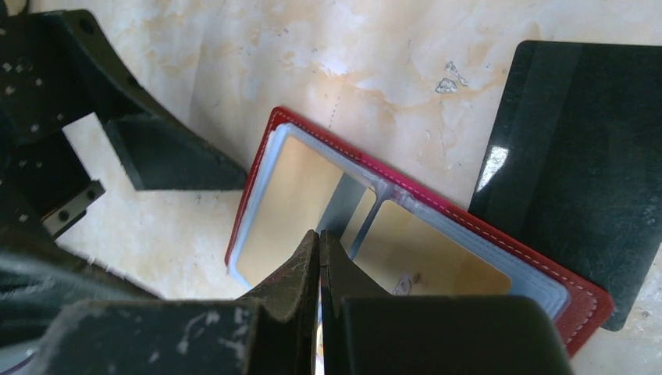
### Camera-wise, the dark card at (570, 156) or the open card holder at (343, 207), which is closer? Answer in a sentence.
The dark card is nearer.

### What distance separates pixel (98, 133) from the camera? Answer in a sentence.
Pixel (98, 133) sits about 30.5 centimeters away.

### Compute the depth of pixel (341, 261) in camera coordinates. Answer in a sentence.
It's roughly 10.4 centimeters from the lens.

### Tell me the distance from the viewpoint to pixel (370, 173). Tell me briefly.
Maybe 14.7 centimeters.

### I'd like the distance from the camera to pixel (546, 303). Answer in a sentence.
That's 11.2 centimeters.

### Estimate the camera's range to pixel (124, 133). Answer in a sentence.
I'd say 18.5 centimeters.

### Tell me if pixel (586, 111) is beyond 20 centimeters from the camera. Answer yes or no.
no

